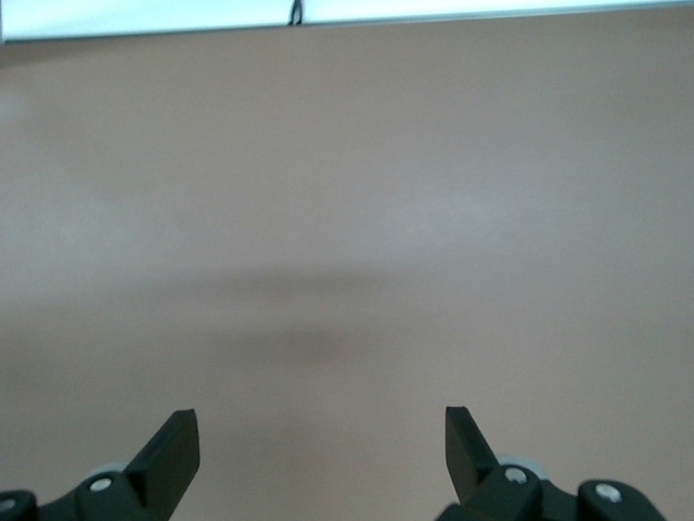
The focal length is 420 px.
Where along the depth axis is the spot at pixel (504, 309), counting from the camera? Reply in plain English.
Around 20.5 in.
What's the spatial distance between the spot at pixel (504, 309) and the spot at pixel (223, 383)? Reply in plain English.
About 15.0 in apart.
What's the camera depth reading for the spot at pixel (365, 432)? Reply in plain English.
Around 21.5 in.
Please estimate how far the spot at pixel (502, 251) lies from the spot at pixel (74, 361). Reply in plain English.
They're about 23.7 in apart.
